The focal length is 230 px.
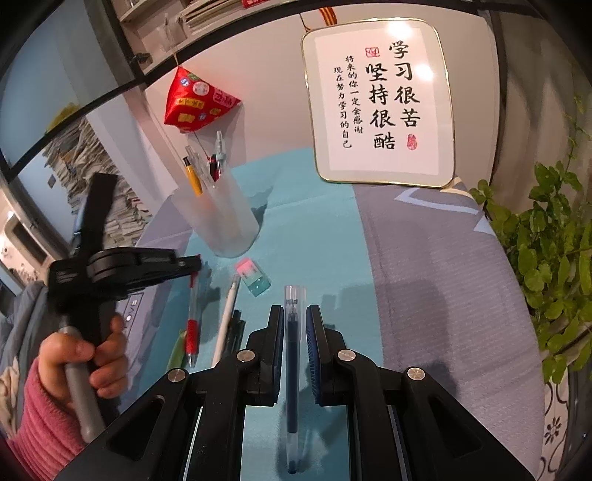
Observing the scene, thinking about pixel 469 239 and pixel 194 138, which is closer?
pixel 469 239

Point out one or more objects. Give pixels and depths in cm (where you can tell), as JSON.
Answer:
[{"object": "pink-and-teal eraser", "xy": [252, 277], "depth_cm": 23.1}, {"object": "white pen", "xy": [226, 322], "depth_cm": 20.7}, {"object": "plant", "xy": [547, 251]}, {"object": "clear blue-ink pen", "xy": [292, 363]}, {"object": "framed calligraphy board", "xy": [381, 103], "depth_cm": 22.6}, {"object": "red pen", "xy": [192, 333], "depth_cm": 20.6}]

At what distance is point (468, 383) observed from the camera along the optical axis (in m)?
0.110

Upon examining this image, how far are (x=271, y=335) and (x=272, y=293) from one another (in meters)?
0.126

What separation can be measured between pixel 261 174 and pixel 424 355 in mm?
371

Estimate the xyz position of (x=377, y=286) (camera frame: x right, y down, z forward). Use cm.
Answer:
(7.4, 3.0, 19.2)

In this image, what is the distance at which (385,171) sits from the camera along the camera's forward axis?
265 mm

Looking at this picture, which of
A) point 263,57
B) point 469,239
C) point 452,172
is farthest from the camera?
point 263,57

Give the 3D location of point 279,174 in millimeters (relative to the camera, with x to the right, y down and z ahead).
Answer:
(-25, -133, 372)

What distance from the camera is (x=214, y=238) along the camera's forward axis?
25.1 centimetres

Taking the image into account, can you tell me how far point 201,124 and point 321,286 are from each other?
53.8 cm

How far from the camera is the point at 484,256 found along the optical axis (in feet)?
0.548

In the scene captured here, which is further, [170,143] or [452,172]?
[170,143]

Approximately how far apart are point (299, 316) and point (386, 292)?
10.2 cm

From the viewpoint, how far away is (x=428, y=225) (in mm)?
214

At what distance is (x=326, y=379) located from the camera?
7.1 centimetres

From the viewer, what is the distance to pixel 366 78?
21.7 cm

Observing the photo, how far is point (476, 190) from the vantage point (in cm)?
40.7
